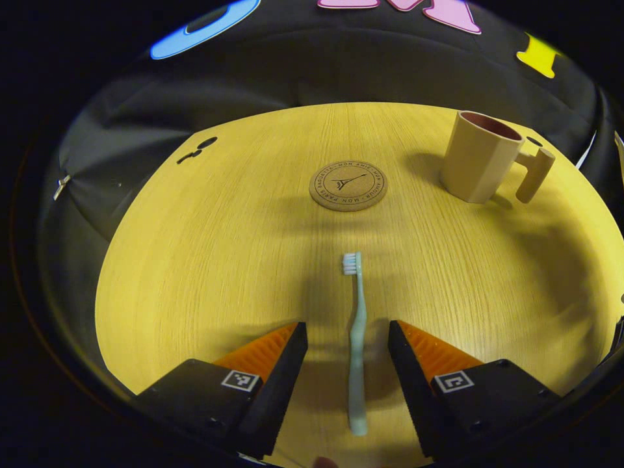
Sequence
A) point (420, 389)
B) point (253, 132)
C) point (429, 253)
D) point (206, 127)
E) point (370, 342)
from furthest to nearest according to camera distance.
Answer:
1. point (206, 127)
2. point (253, 132)
3. point (429, 253)
4. point (370, 342)
5. point (420, 389)

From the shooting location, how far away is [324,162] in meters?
0.269

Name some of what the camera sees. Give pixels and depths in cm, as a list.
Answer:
- coaster [348,186]: 23.0 cm
- desktop [207,260]: 20.0 cm
- toothbrush [356,341]: 12.8 cm
- cup [481,166]: 13.7 cm

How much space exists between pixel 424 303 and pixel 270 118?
20.37 inches

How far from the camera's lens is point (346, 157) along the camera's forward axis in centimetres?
27.1

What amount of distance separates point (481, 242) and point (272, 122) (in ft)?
1.545

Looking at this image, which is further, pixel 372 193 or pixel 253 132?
pixel 253 132

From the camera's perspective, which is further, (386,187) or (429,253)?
(386,187)

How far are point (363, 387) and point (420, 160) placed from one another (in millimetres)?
307

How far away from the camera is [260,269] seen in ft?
0.603

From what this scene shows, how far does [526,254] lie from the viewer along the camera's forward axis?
0.433 feet

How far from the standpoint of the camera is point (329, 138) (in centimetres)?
31.6

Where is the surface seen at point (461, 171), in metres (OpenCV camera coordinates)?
(0.148, -0.076, 0.163)

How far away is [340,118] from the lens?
367 mm

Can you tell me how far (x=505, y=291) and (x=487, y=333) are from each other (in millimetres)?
51

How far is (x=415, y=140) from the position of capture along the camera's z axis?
0.932 ft

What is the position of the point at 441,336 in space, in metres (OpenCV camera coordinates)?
(0.094, 0.090, 0.117)

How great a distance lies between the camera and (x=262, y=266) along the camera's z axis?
18.5cm
